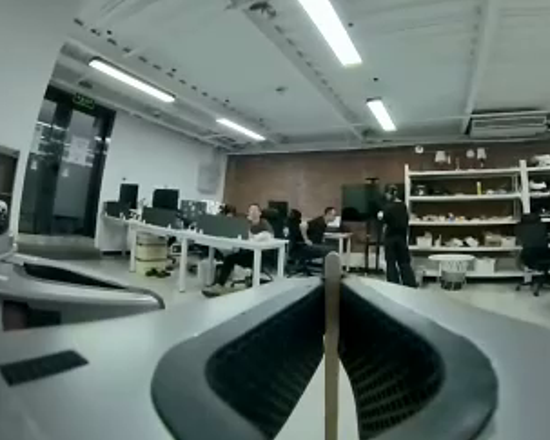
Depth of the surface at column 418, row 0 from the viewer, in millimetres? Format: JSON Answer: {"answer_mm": 1493}
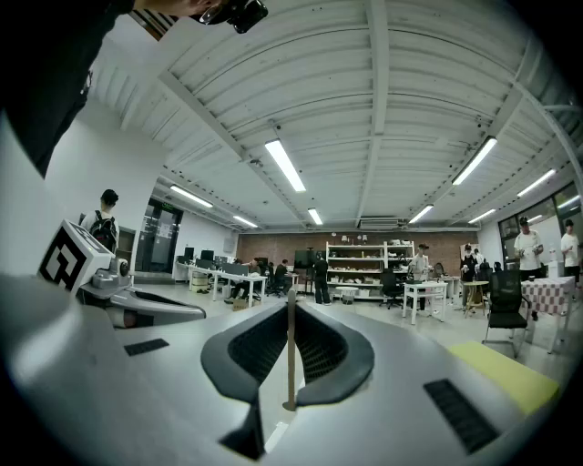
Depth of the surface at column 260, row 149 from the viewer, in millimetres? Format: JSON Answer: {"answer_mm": 1964}
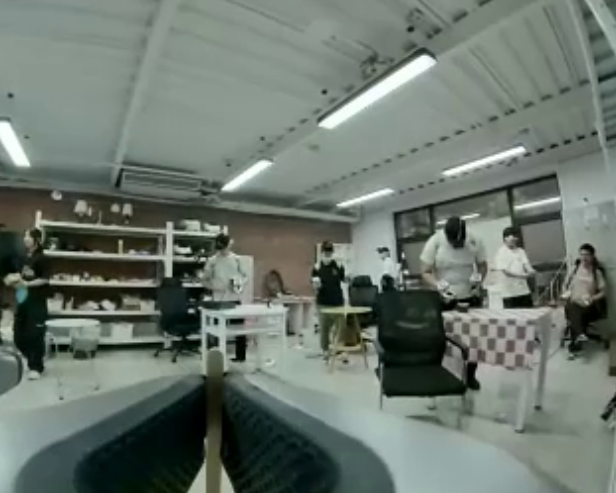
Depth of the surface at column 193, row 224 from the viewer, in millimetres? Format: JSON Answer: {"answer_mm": 4298}
